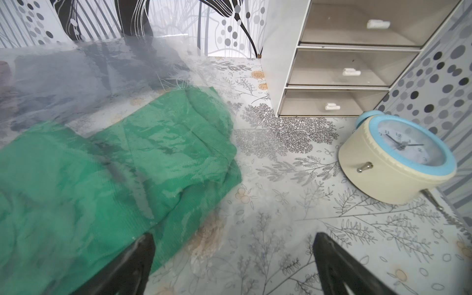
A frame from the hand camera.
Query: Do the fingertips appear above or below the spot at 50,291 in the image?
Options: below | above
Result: above
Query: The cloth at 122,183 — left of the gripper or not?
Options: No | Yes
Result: Yes
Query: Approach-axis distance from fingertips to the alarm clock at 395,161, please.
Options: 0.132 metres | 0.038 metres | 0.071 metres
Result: 0.071 metres
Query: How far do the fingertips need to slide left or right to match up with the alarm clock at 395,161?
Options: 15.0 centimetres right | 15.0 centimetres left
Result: 15.0 centimetres right
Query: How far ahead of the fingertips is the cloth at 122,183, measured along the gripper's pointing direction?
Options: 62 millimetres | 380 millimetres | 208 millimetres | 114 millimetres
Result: 62 millimetres
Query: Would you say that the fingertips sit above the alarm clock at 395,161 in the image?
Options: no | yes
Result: no
